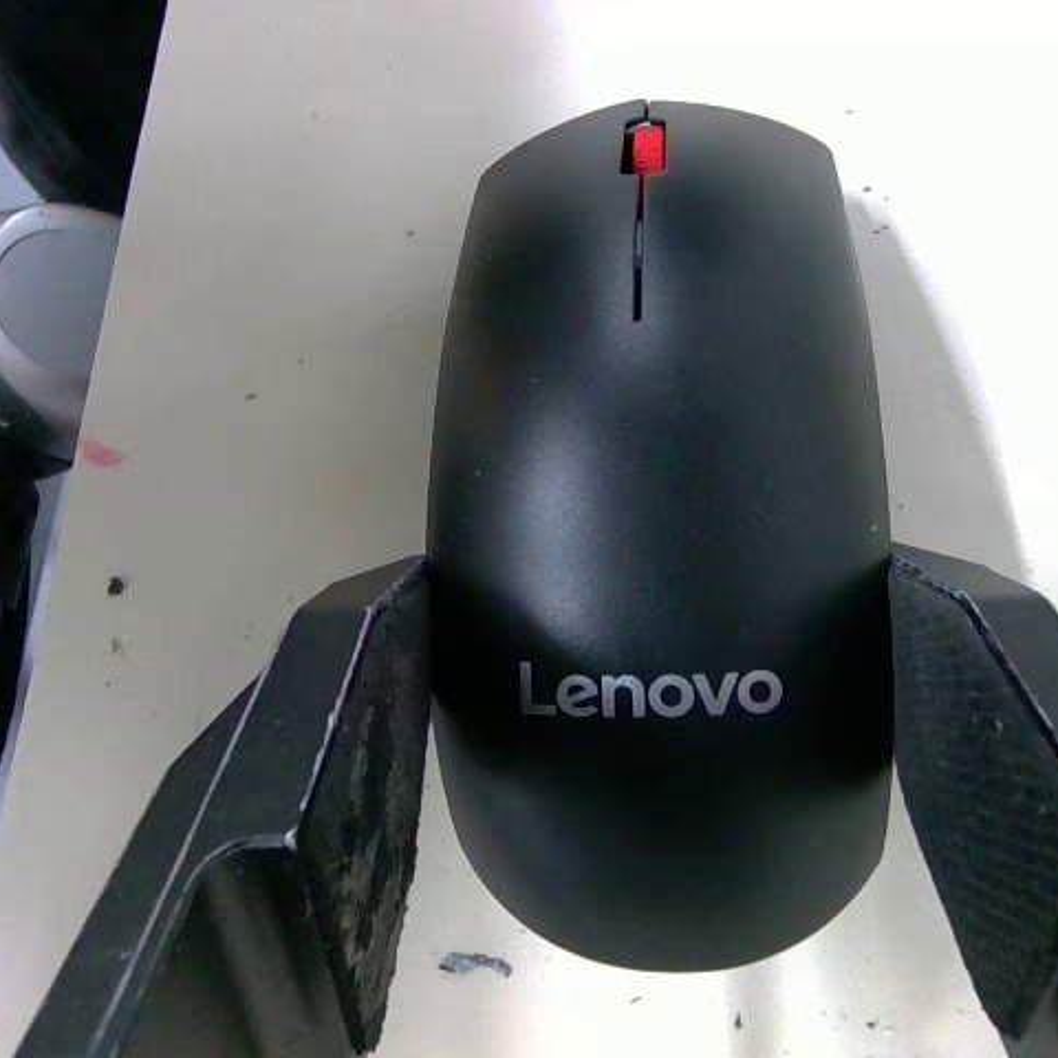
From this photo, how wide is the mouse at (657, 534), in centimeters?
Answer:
Probably around 5.0 centimeters.
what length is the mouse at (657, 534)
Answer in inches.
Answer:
Best guess, 4.0 inches.
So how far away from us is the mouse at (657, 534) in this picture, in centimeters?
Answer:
Roughly 8.5 centimeters.
